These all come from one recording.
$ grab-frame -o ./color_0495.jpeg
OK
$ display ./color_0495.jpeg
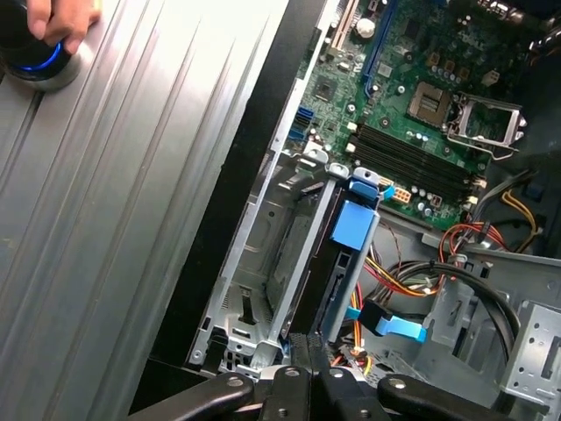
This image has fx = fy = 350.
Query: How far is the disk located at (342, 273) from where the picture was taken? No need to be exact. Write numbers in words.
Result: Nine inches
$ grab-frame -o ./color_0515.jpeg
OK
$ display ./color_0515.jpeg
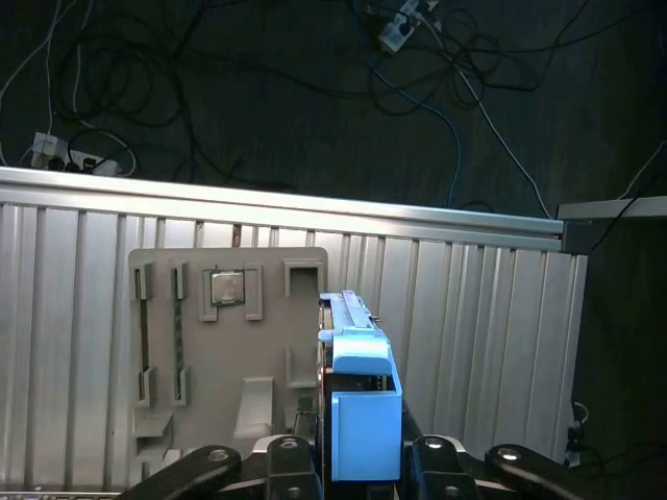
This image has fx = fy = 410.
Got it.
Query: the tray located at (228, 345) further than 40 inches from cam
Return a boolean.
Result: False
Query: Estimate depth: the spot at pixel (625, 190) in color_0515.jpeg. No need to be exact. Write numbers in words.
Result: Fifty-four inches
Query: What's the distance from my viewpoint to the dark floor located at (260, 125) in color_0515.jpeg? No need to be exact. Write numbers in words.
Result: Forty-eight inches
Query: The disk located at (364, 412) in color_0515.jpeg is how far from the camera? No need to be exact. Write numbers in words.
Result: Four inches
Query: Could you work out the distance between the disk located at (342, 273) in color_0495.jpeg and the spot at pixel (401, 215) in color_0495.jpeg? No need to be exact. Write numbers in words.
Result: Seven inches
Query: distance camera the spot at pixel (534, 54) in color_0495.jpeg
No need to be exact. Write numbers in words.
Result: Fifteen inches
